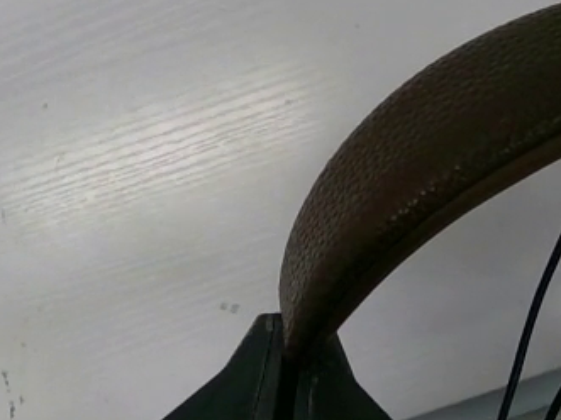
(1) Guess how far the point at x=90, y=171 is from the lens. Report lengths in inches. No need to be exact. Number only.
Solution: 13
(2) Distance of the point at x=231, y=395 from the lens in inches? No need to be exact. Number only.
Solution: 4
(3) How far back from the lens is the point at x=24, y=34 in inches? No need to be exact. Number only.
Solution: 12
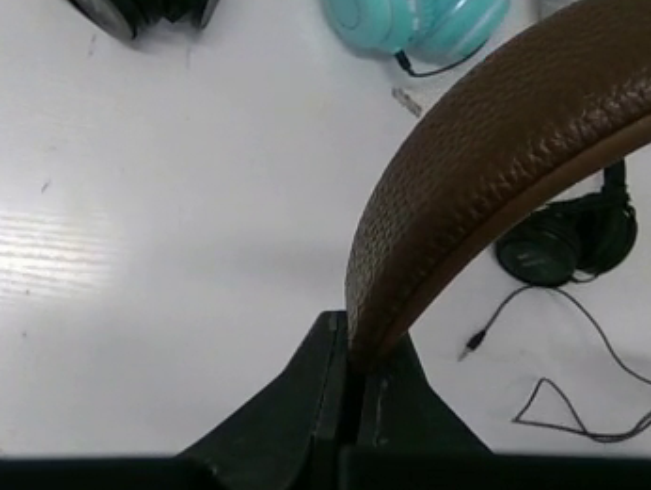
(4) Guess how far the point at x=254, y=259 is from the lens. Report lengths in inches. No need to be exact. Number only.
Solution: 22
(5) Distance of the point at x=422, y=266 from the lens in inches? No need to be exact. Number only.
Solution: 4
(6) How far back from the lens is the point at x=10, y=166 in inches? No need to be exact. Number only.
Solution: 20
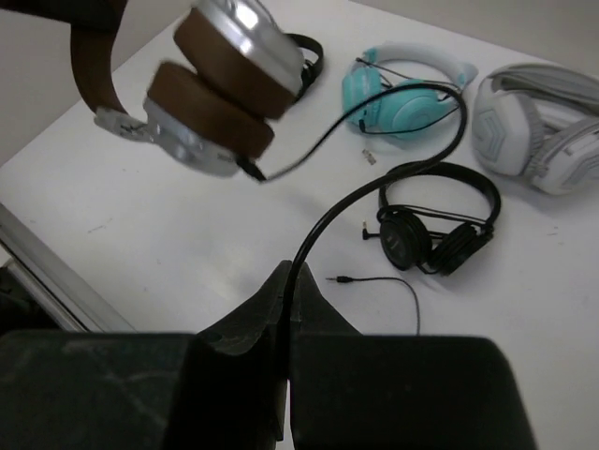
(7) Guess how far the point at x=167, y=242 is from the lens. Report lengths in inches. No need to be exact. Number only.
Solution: 21
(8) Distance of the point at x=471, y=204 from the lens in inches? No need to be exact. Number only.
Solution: 19
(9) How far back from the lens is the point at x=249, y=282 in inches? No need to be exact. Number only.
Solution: 19
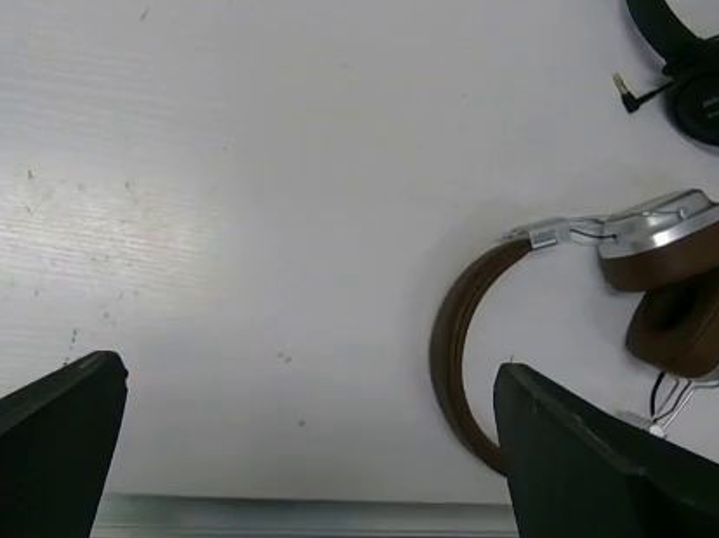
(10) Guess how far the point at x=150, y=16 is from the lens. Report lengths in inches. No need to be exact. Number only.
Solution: 15
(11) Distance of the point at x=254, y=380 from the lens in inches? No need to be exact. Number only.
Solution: 16
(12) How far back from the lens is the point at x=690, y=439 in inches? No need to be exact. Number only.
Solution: 19
